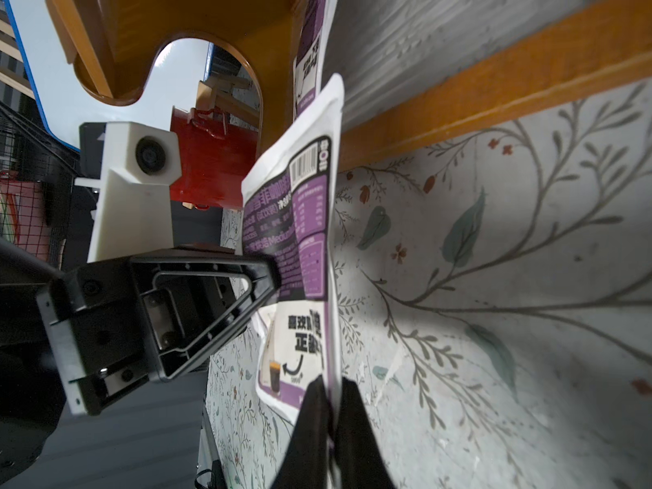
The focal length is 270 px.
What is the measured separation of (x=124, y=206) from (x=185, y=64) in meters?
0.246

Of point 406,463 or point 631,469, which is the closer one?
point 631,469

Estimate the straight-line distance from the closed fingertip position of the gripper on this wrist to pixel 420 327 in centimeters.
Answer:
5.7

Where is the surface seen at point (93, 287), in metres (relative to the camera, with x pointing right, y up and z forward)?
(-0.104, -0.018, 0.127)

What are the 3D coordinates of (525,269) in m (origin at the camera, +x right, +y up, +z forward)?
(0.071, -0.008, 0.095)

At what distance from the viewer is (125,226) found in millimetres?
147

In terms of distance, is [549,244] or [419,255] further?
[419,255]

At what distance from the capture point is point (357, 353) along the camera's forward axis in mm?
173

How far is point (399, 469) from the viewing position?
0.137 meters

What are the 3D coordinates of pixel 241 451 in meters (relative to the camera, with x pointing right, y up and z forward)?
(-0.110, -0.254, 0.370)

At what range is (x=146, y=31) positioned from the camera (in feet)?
0.706

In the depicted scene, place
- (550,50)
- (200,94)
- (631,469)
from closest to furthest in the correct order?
1. (631,469)
2. (550,50)
3. (200,94)

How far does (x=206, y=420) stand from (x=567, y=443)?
678 millimetres

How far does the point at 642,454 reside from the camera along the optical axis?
6.9cm

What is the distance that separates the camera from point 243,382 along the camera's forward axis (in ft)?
1.261

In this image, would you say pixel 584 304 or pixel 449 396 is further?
pixel 449 396

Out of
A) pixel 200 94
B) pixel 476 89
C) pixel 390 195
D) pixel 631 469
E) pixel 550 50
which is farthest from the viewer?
pixel 200 94

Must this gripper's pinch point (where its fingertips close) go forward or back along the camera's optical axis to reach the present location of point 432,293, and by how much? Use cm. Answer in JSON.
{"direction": "forward", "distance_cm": 3.1}

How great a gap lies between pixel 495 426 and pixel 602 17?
0.131 m

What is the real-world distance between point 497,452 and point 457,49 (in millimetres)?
158

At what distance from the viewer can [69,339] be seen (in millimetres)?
122

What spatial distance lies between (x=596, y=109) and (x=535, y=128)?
1.6 cm

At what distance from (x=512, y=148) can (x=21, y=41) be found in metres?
0.516

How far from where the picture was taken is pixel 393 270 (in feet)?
0.495

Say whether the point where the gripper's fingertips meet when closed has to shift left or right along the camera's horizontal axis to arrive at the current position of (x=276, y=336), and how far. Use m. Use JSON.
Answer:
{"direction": "left", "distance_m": 0.027}

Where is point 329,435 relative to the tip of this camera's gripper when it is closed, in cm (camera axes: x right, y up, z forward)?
(-0.3, 0.3, -2.3)

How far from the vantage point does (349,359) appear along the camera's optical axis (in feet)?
0.590
